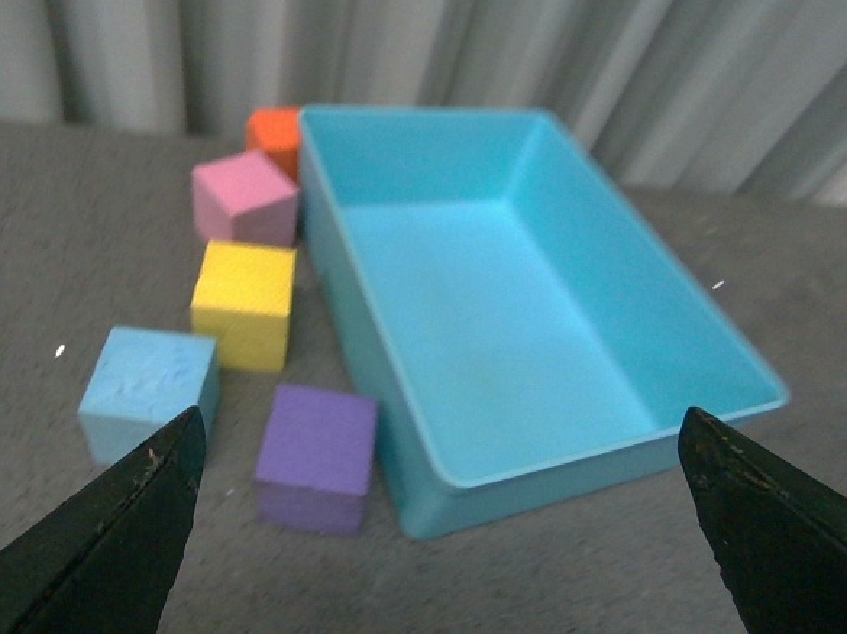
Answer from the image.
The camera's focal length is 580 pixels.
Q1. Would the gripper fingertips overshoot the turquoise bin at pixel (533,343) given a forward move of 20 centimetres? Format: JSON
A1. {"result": false}

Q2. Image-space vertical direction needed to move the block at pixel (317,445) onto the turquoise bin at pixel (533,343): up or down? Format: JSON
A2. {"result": "up"}

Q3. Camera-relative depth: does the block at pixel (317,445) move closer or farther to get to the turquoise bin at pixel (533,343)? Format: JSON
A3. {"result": "farther"}

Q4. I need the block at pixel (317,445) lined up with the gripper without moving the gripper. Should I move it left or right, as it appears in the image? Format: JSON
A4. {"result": "right"}

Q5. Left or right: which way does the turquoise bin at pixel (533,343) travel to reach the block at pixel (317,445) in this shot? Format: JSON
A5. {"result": "left"}

